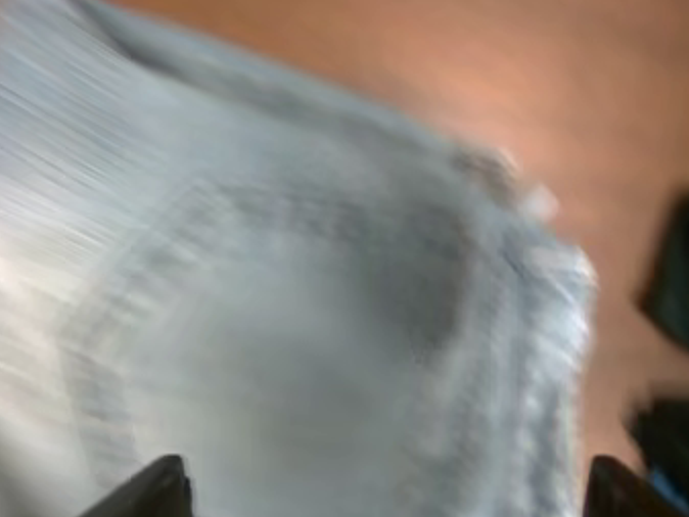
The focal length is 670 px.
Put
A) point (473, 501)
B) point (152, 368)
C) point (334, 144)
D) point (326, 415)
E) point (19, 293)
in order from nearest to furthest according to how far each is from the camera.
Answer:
point (19, 293) < point (152, 368) < point (334, 144) < point (326, 415) < point (473, 501)

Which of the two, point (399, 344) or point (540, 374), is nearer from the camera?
point (399, 344)

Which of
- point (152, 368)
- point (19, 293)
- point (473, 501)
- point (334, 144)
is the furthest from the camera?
point (473, 501)

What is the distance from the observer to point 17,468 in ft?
0.83

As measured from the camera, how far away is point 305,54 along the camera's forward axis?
27.8 cm

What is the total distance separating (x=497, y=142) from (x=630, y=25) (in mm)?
118

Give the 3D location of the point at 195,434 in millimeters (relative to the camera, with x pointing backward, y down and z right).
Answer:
(-282, 73, -62)

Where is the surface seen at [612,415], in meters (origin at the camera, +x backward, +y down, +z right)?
(-0.415, 0.102, 0.173)

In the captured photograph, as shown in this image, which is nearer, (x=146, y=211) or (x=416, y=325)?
(x=146, y=211)

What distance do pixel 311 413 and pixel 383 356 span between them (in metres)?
0.04

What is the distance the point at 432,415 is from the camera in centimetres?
34.2

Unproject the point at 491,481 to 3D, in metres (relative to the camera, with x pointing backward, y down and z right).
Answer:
(-0.365, 0.124, 0.082)

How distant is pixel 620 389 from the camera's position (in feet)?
1.36

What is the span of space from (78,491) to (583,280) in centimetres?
27.5

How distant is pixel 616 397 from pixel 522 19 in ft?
0.79

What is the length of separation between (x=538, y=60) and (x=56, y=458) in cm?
28.7

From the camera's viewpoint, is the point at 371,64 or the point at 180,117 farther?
the point at 371,64

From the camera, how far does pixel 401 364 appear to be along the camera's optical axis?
1.077 ft

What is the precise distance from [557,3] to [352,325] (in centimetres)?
19.9

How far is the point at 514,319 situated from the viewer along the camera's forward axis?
354mm

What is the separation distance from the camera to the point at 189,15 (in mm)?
254

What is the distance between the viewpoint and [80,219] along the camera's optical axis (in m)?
0.25

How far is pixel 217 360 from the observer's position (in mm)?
282
